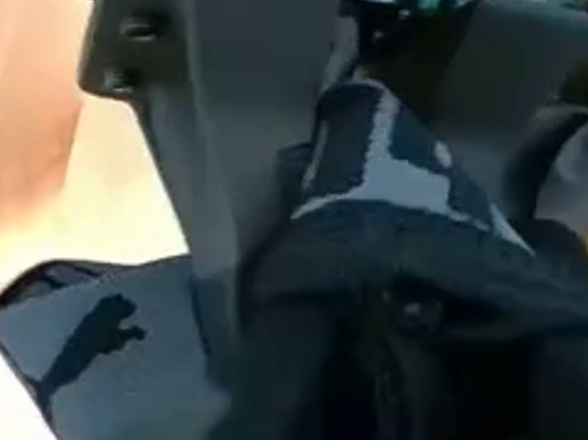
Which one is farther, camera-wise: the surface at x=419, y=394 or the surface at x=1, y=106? the surface at x=1, y=106
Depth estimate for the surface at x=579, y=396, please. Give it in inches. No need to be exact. 3 inches
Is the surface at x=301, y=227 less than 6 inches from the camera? yes
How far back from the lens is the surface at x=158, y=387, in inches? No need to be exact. 5 inches
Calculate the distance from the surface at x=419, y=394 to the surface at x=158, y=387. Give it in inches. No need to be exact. 2 inches
